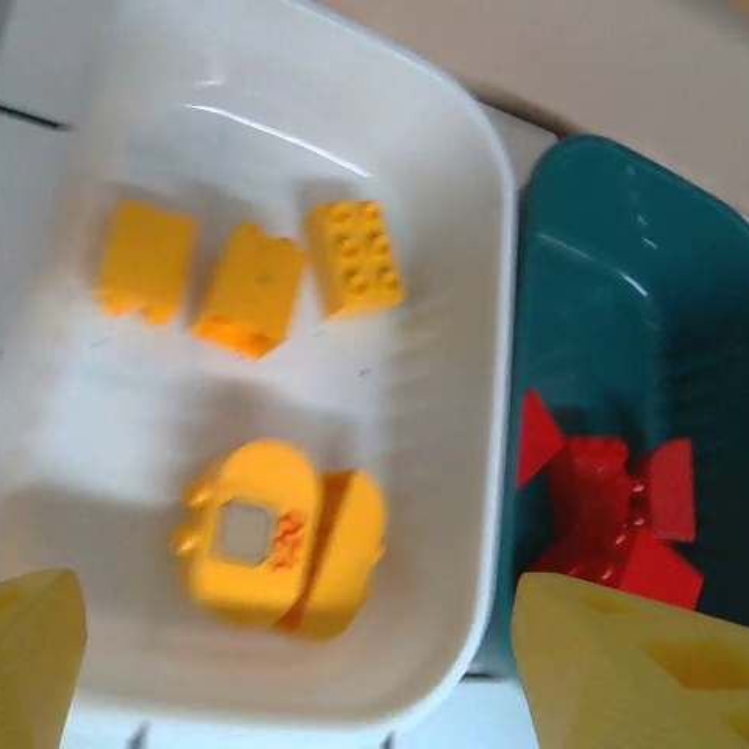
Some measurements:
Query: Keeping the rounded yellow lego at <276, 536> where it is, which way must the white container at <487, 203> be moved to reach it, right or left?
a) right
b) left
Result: b) left
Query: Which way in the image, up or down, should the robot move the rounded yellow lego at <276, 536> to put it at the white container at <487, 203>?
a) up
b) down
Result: a) up
